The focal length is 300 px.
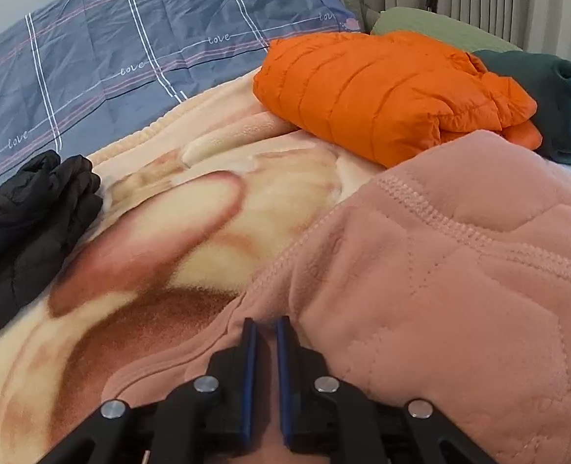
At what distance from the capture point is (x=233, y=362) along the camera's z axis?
0.087 m

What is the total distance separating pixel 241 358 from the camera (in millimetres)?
87

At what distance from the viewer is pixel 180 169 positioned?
14.42 inches

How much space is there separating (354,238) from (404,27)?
41.67 inches

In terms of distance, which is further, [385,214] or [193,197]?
[193,197]

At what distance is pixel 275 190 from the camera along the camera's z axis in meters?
0.236

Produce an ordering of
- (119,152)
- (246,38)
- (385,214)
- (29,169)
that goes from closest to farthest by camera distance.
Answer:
(385,214) < (29,169) < (119,152) < (246,38)

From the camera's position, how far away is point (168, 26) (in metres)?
0.647

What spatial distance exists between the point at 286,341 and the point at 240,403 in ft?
0.094

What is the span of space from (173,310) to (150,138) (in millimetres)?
371

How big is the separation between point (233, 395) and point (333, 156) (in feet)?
0.781

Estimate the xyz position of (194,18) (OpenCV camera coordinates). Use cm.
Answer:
(-24.5, -61.4, 66.8)

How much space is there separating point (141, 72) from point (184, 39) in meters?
0.154

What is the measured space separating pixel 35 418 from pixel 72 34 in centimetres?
90.2

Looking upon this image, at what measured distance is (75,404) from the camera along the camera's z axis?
0.420 feet

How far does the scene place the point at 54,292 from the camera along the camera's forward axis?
0.184 m

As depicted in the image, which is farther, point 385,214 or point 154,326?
point 154,326

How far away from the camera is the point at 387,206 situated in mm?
109

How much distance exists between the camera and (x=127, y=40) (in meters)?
0.610

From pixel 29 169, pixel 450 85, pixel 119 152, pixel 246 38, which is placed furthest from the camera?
pixel 246 38

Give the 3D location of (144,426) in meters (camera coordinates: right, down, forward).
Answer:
(-0.036, 0.051, 0.060)

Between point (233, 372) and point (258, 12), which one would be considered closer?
point (233, 372)

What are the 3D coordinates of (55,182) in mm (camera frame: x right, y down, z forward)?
(-211, -51, 217)
